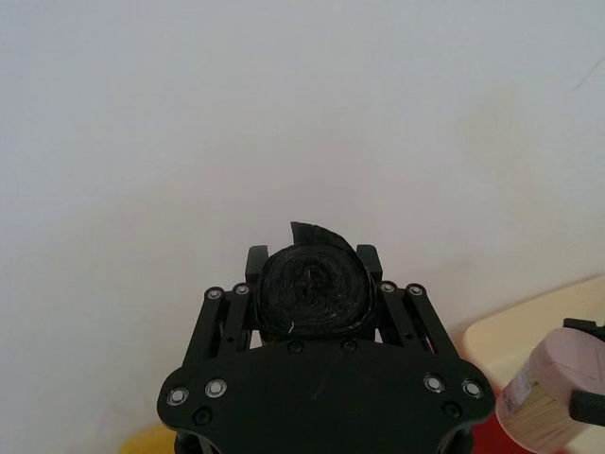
1. Give me the depth of point x=137, y=220. Measure in metres.
0.283 m.
2. which is nearer, point x=8, y=320 or point x=440, y=54
Point x=8, y=320.
3. Checking: how far is point x=41, y=174 from my camera right now? Measure in metres.
0.248 m.
4. What's the 3D distance point x=126, y=244 to point x=137, y=220? Measure in metres.
0.020 m.
5. distance from point x=8, y=320 to point x=484, y=131? Measure in metres.
0.422 m.
6. Camera distance of point x=550, y=114? Measure in metres.
0.373 m.
